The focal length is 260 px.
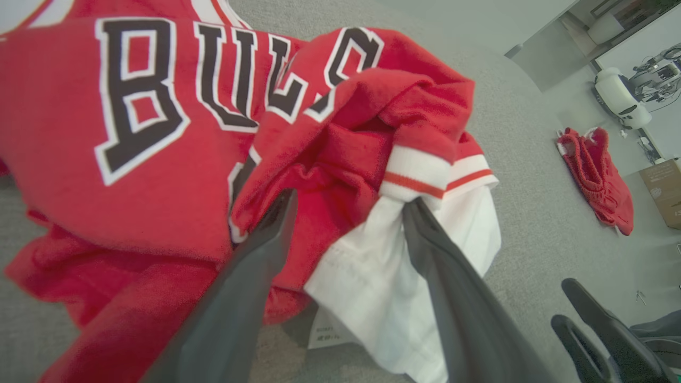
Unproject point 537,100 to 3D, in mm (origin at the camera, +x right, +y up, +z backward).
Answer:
(303, 128, -393)

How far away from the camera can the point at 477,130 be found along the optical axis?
0.260 meters

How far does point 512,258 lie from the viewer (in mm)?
210

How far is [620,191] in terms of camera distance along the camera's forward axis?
1.086 ft

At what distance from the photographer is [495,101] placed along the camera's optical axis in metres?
0.315

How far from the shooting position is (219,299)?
0.063m

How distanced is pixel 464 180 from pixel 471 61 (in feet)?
0.900

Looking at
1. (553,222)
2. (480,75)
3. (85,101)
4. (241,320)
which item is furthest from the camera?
(480,75)

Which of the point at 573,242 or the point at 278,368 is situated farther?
the point at 573,242

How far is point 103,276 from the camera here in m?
0.089

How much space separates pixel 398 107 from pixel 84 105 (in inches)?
4.77

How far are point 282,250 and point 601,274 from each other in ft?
1.227

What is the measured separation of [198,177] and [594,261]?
39.5 cm

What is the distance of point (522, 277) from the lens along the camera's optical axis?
0.208 meters

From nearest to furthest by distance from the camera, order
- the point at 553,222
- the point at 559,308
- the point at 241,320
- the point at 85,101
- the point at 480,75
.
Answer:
the point at 241,320 < the point at 85,101 < the point at 559,308 < the point at 553,222 < the point at 480,75

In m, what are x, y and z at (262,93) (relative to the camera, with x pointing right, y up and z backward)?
(-0.042, 0.048, -0.138)

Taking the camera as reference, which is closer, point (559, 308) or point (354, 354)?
point (354, 354)

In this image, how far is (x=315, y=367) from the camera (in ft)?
0.379

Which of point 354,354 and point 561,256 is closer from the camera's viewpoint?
point 354,354

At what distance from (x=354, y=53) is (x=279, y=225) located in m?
0.091

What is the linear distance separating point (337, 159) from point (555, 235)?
0.265m

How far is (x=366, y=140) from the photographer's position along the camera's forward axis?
115 millimetres

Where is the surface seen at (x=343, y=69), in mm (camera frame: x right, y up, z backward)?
(2, 55, -127)
